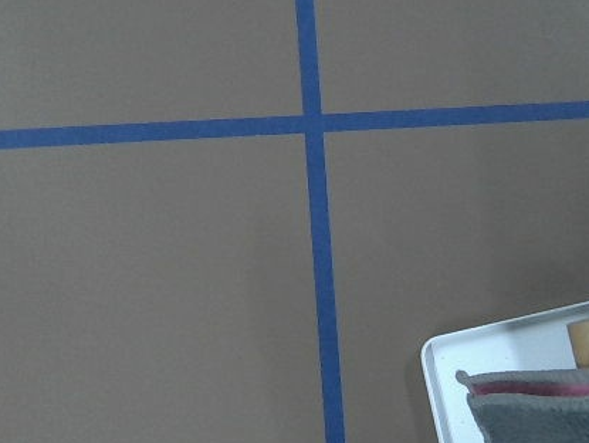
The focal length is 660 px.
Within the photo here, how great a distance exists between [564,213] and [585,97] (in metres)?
0.068

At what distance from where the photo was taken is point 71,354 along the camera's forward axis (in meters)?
0.338

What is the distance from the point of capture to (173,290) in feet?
1.124

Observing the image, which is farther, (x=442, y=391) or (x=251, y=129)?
(x=251, y=129)

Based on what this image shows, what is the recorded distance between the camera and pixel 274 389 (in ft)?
1.094

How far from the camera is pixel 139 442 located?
12.98 inches

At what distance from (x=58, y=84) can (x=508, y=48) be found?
0.796 feet

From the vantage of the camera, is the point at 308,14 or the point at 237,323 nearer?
the point at 237,323

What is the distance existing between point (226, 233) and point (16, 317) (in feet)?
0.364

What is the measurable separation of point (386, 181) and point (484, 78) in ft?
0.264

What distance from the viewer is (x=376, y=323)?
0.339 m

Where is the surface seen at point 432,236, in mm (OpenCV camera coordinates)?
(73, 8, 347)

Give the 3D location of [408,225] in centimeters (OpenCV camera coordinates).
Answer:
(6.0, 0.2, 34.8)

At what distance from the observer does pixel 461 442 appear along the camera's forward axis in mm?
326

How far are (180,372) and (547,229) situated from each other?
8.14 inches

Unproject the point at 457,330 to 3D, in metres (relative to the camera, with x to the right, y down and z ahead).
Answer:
(0.086, 0.057, 0.338)

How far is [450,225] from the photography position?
1.141 feet

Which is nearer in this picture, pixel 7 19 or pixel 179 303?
pixel 179 303

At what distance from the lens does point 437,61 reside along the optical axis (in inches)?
14.32

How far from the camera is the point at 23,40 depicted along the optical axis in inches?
14.42

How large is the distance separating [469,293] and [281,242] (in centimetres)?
10.2
